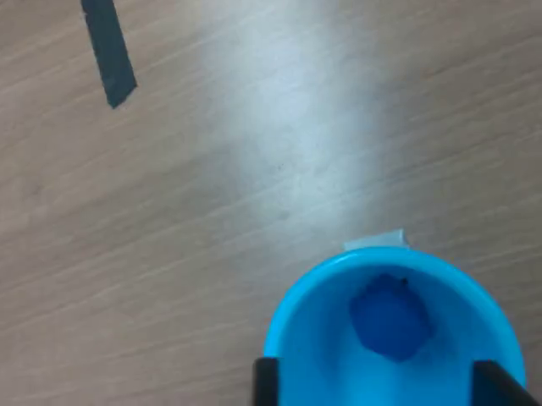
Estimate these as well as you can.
Tell me how far it is between the dark blue cube near [389, 318] and the dark tape strip near [110, 55]. Roughly is fine.
Answer:
About 10 in
What is the Euclidean distance between the blue cup near [305, 338] and the spot at [183, 221]? Roughly is fine.
Answer:
About 5 in
Give me the range from the camera to the dark tape strip near [110, 55]. Roughly is fine.
Answer:
About 14 in
